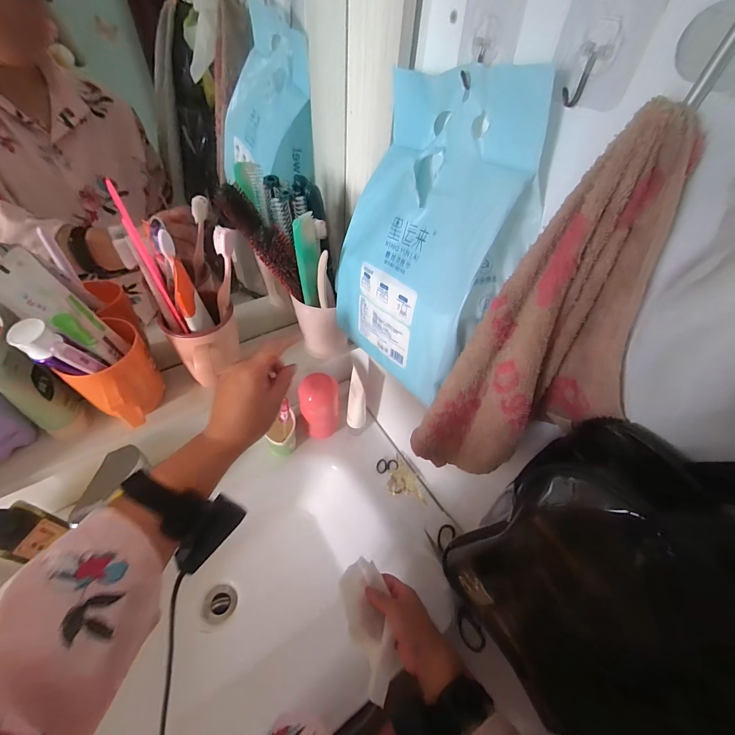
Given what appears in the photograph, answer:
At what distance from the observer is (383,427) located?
2.480 ft

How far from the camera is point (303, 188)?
0.439 m

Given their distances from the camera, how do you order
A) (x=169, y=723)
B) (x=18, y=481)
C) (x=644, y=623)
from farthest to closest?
(x=169, y=723) > (x=18, y=481) > (x=644, y=623)

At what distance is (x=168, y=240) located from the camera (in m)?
0.382

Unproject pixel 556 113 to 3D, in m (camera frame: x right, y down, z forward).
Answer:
(0.132, -0.178, 0.248)

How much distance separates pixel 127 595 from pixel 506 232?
39.8 cm

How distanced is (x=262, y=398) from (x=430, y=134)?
0.295 metres

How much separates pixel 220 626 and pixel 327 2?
92.6cm

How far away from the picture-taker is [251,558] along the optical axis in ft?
2.306

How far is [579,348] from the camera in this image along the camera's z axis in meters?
0.284

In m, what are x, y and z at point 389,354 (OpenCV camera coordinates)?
(0.024, -0.014, 0.387)

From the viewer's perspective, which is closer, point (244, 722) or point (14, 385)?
point (14, 385)

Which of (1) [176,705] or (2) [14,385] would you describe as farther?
(1) [176,705]

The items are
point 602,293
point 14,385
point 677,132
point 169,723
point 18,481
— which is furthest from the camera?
point 169,723

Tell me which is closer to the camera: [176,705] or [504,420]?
[504,420]

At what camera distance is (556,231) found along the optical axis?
0.729ft

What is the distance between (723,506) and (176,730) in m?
0.790

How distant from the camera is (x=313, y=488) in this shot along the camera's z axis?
0.730 metres

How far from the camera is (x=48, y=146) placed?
0.657m

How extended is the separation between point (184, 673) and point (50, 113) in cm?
102.9

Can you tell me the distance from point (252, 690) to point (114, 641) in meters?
0.504

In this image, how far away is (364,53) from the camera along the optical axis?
35.5cm

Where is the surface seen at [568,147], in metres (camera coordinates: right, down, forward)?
(0.142, -0.155, 0.250)
